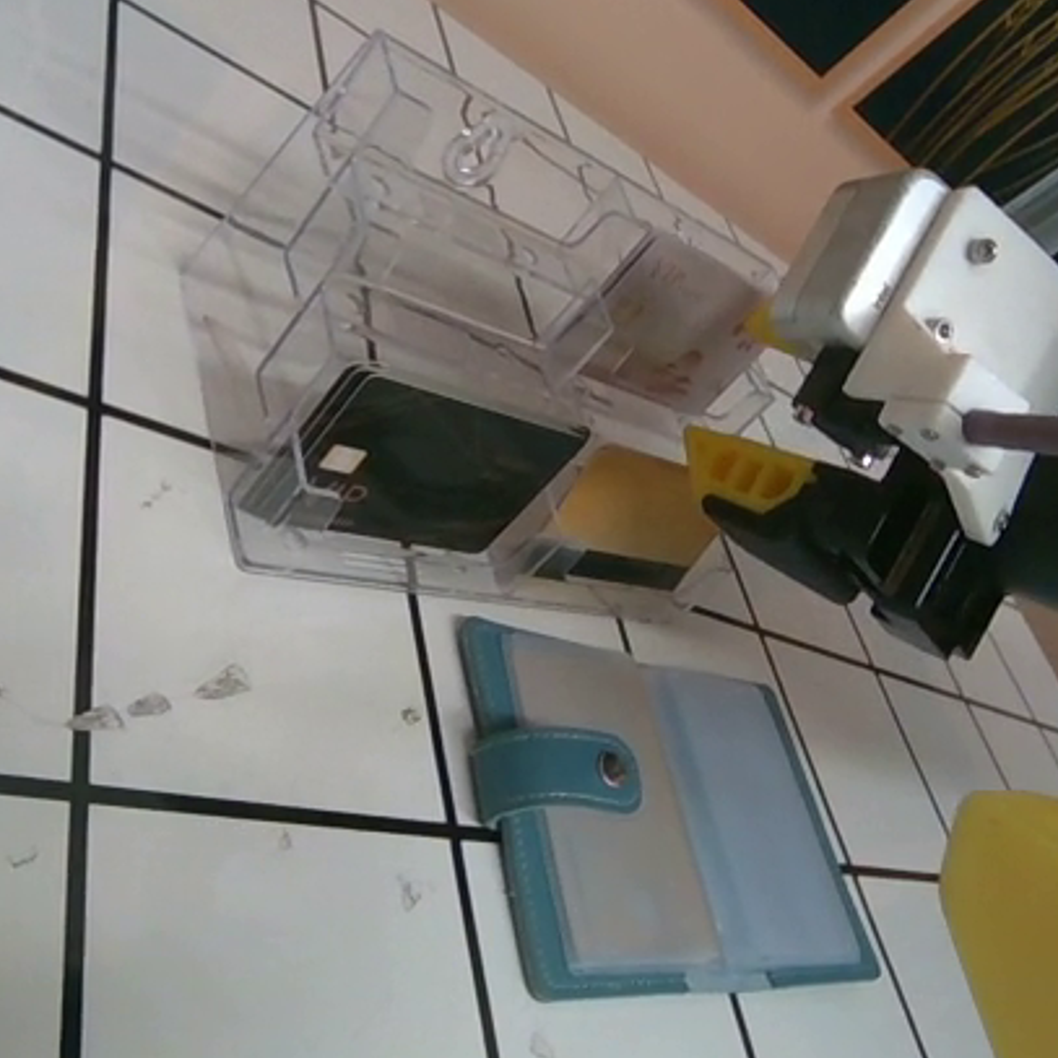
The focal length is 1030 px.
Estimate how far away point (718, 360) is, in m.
0.357
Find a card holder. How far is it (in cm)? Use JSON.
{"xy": [648, 848], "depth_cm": 29.0}
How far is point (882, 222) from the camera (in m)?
0.217
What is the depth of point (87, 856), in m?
0.195
